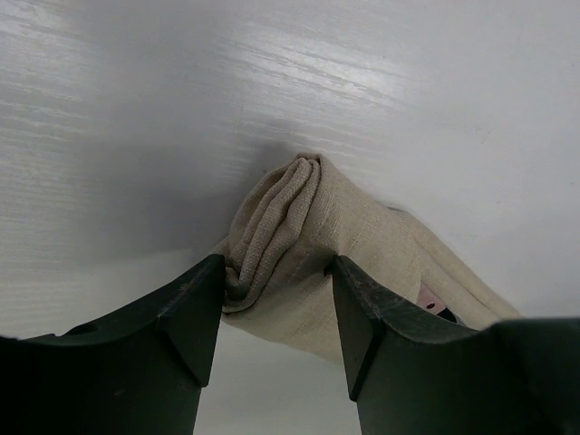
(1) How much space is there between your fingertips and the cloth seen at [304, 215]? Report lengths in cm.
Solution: 2.7 cm
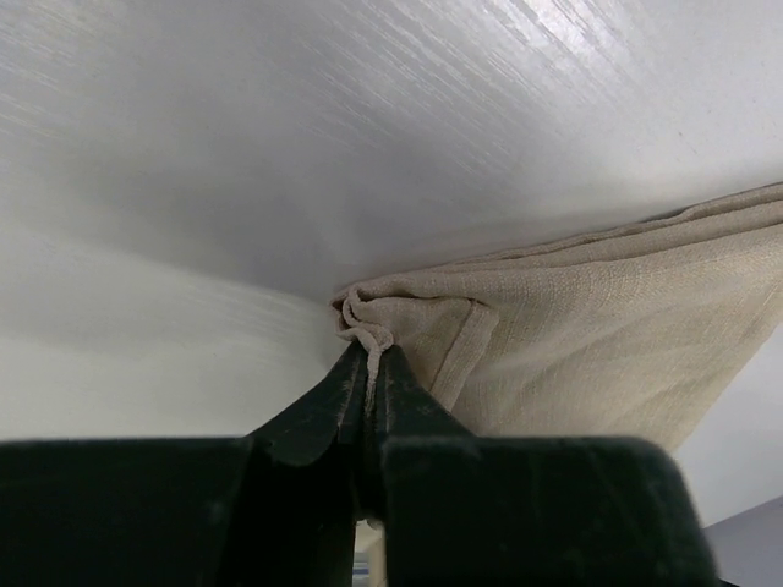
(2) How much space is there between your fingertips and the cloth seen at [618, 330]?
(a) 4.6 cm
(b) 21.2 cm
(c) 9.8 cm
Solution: c
